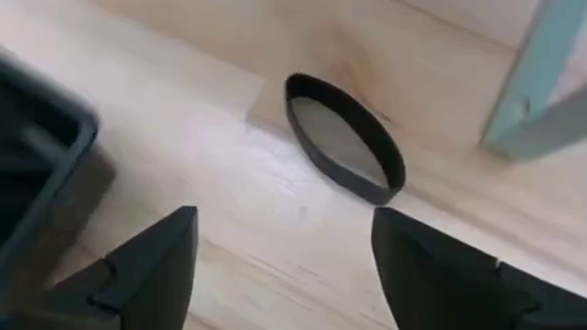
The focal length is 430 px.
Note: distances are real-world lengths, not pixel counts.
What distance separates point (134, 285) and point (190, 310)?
0.109m

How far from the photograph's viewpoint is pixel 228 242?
0.556ft

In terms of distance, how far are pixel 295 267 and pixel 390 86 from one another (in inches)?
3.27

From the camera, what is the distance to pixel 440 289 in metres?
0.079

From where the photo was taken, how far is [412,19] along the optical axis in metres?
0.188

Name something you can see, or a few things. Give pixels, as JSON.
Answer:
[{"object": "black ring band", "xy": [342, 155]}]

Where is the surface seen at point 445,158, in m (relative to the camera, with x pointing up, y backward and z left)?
(0.003, -0.174, -0.058)

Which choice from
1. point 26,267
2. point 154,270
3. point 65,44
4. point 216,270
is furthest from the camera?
point 65,44

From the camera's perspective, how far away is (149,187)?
0.176m

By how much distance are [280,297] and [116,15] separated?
149 mm

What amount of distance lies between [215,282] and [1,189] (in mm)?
89

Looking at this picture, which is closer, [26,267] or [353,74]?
[26,267]

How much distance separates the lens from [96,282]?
0.208 ft

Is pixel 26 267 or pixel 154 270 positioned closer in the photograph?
pixel 154 270

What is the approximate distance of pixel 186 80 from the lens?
185mm

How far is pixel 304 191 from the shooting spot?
0.173 m

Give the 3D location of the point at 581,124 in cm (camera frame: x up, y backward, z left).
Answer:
(1.1, -12.7, -7.9)

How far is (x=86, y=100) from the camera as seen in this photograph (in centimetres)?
18.6
